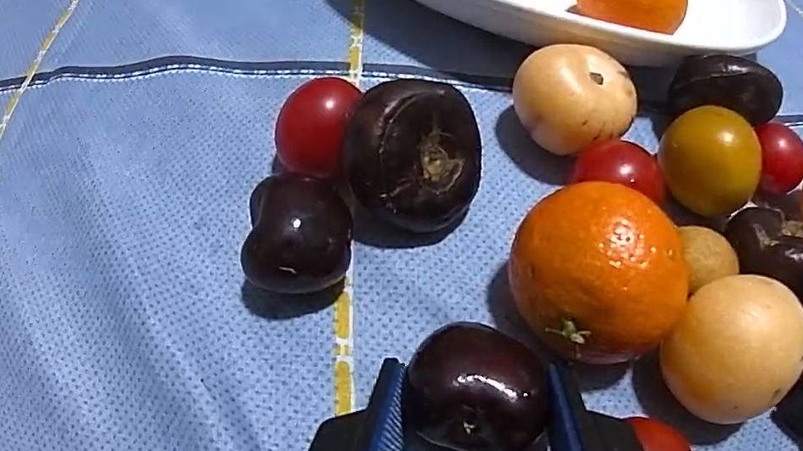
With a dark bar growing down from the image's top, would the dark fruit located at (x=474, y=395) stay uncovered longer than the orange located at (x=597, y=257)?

Yes.

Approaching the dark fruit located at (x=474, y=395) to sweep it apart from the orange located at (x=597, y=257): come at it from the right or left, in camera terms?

Right.

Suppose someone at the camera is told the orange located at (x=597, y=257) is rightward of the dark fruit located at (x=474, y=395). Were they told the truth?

Yes.

